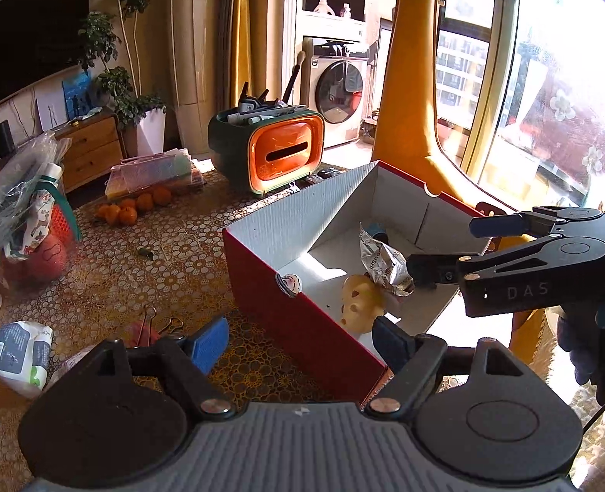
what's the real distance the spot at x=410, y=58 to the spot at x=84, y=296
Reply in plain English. The spot at x=84, y=296 lies at a distance from the spot at x=410, y=58 of about 84.1 centimetres.
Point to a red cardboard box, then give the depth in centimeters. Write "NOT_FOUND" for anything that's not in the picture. x=300, y=315, 23.9 centimetres
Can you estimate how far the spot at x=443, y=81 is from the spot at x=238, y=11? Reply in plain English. The straight-line distance between the spot at x=238, y=11 and the spot at x=443, y=81 is 194.0 centimetres.
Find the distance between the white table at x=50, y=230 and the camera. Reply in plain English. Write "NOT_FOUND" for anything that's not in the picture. NOT_FOUND
